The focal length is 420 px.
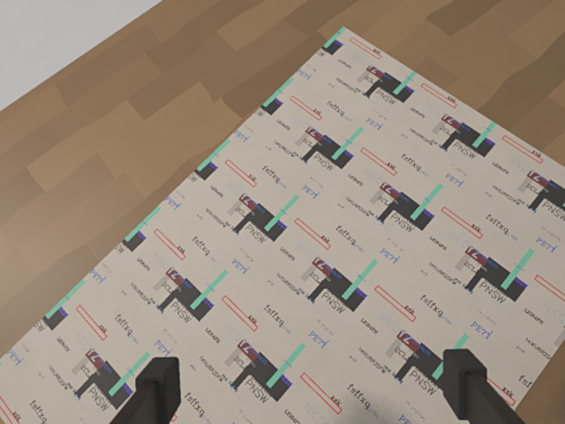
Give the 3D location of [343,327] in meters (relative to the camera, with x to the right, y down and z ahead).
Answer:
(0.032, 0.059, 0.214)

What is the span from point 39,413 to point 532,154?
0.298 meters

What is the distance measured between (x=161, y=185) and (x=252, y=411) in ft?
0.451

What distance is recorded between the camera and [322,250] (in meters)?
0.229

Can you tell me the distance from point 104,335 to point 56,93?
0.551ft

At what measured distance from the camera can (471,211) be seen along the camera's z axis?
0.732 ft

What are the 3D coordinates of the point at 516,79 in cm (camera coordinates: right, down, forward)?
(14.2, -8.1, 24.6)

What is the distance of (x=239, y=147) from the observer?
0.848 ft

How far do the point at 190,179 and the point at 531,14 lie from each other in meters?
0.240

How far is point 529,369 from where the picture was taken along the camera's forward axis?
19.3 centimetres

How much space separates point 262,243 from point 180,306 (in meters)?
0.055

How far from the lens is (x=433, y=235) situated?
8.74 inches

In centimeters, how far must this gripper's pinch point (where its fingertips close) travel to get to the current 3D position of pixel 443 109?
17.5

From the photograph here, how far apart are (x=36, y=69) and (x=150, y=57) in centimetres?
8.2

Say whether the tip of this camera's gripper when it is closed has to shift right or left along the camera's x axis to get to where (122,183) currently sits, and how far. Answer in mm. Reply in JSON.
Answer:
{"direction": "left", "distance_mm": 108}

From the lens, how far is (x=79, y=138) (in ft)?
0.915

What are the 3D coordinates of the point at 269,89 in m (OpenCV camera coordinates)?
(-0.008, -0.078, 0.270)

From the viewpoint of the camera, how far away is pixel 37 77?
30.2cm

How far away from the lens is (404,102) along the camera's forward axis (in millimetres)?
252

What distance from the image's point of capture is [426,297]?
212mm
